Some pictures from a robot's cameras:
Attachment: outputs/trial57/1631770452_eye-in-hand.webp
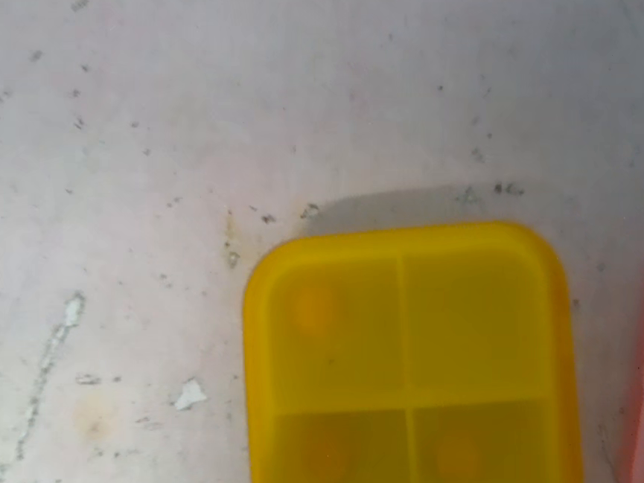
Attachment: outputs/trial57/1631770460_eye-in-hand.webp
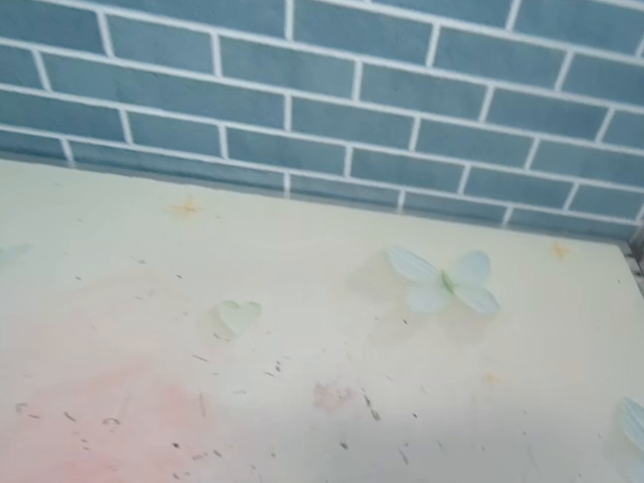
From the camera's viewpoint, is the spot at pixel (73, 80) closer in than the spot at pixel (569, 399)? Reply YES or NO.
NO

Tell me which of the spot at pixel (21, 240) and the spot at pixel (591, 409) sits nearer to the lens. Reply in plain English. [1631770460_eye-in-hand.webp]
Should be the spot at pixel (591, 409).

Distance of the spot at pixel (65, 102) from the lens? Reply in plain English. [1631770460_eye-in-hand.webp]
55.5 cm or so.

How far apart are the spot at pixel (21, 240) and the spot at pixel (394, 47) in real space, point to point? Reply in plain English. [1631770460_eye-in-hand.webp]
Looks like 35.5 cm.

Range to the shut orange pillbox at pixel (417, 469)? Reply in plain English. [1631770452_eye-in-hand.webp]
Estimated at 9.1 cm.

